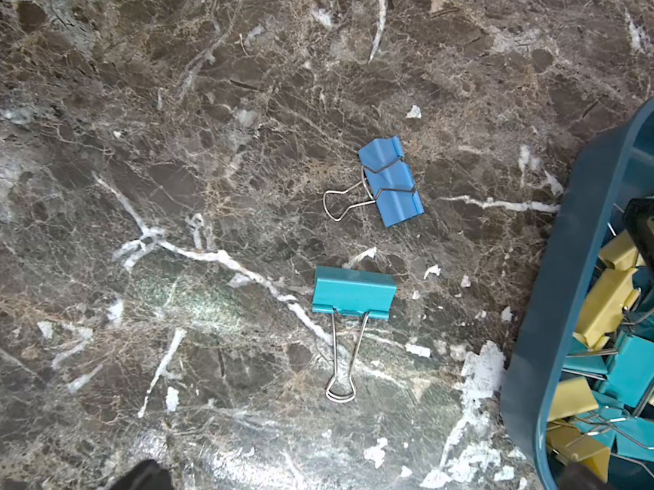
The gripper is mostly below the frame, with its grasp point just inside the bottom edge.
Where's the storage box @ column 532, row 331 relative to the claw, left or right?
right
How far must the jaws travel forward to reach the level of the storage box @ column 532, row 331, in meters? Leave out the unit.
0.142
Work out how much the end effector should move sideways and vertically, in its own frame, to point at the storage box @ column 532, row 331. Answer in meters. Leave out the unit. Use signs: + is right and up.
0.109, -0.066
